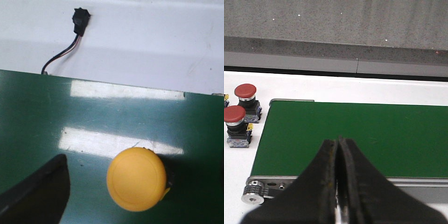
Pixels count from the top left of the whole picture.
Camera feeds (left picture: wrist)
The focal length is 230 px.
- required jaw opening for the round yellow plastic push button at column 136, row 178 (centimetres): 4
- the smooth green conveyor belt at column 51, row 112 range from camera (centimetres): 24
